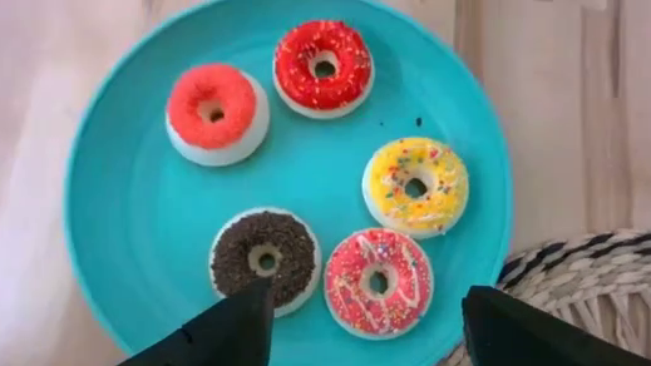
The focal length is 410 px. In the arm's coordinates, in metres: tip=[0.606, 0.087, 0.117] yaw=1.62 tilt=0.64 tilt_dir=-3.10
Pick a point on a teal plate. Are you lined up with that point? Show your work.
Teal plate: at (149, 203)
Going straight down, the gripper lands at: (359, 316)
Offset right in the image: about -0.100 m
Offset up in the image: about 0.053 m
Image right, in the arm's axes = (cos(yaw), sin(yaw)) = (cos(1.62), sin(1.62)) = (-0.049, 0.999)
Image up, in the arm's axes = (-sin(yaw), cos(yaw)) = (-0.999, -0.049)
Move = offset right * image right + offset up * image up = -0.100 * (-0.049, 0.999) + 0.053 * (-0.999, -0.049) = (-0.048, -0.102) m
New position = tip + move = (0.606, 0.087) + (-0.048, -0.102) = (0.558, -0.015) m
Distance to move = sqrt((-0.048)^2 + (-0.102)^2) = 0.113 m
Lined up (within 0.02 m)? 0.113 >= 0.02, so no
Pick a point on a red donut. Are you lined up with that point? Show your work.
Red donut: at (322, 45)
Going straight down, the gripper lands at: (359, 316)
Offset right in the image: about -0.016 m
Offset up in the image: about 0.126 m
Image right, in the arm's axes = (cos(yaw), sin(yaw)) = (cos(1.62), sin(1.62)) = (-0.049, 0.999)
Image up, in the arm's axes = (-sin(yaw), cos(yaw)) = (-0.999, -0.049)
Move = offset right * image right + offset up * image up = -0.016 * (-0.049, 0.999) + 0.126 * (-0.999, -0.049) = (-0.125, -0.022) m
New position = tip + move = (0.606, 0.087) + (-0.125, -0.022) = (0.481, 0.065) m
Distance to move = sqrt((-0.125)^2 + (-0.022)^2) = 0.127 m
Lined up (within 0.02 m)? 0.127 >= 0.02, so no
